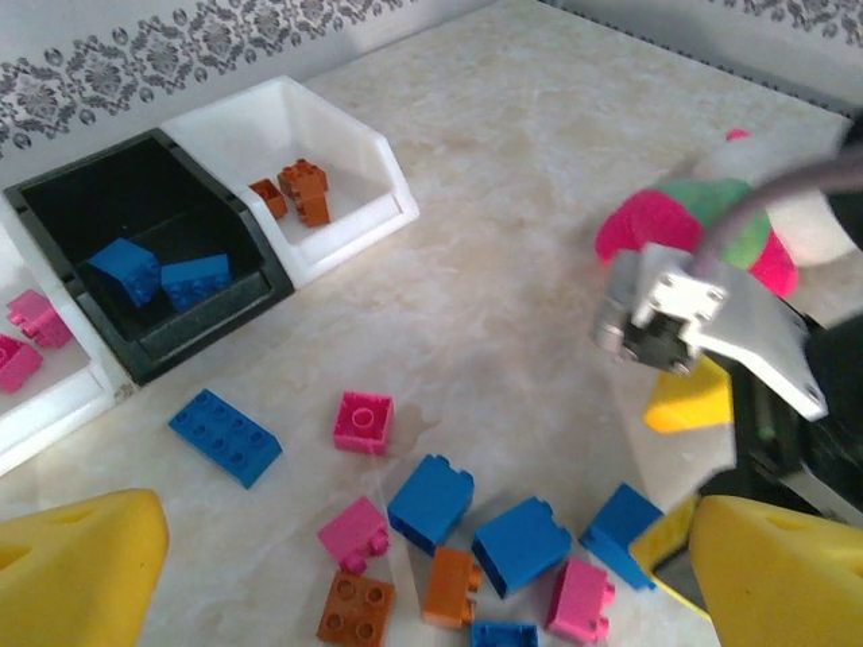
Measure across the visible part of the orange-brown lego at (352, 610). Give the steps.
Real size ≈ 3.1 cm
Edge pixels: (326, 604), (387, 619)
Apparent size = √((387 - 326)² + (619 - 604)²) = 63 px
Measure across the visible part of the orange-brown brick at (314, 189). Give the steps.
Real size ≈ 3.2 cm
Edge pixels: (294, 202), (326, 183)
Apparent size = √((326 - 294)² + (202 - 183)²) = 37 px
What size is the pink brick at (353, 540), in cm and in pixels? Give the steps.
Real size ≈ 3.1 cm
Edge pixels: (334, 557), (382, 516)
Apparent size = √((382 - 334)² + (557 - 516)²) = 63 px
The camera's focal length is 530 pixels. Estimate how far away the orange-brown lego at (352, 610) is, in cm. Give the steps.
Distance = focal length × real size / apparent size = 530 × 3.1 / 63 = 26.1 cm
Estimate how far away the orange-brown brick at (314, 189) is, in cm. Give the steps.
Distance = focal length × real size / apparent size = 530 × 3.2 / 37 = 45.8 cm
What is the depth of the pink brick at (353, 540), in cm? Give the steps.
Distance = focal length × real size / apparent size = 530 × 3.1 / 63 = 26.1 cm
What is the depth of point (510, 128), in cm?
55.4
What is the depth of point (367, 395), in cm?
33.2
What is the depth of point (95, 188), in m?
0.41
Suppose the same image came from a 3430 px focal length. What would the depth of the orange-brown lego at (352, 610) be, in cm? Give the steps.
Distance = focal length × real size / apparent size = 3430 × 3.1 / 63 = 168.8 cm
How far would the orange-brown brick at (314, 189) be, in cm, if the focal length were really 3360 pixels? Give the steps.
Distance = focal length × real size / apparent size = 3360 × 3.2 / 37 = 290.6 cm
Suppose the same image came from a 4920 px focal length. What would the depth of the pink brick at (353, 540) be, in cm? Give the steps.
Distance = focal length × real size / apparent size = 4920 × 3.1 / 63 = 242.1 cm
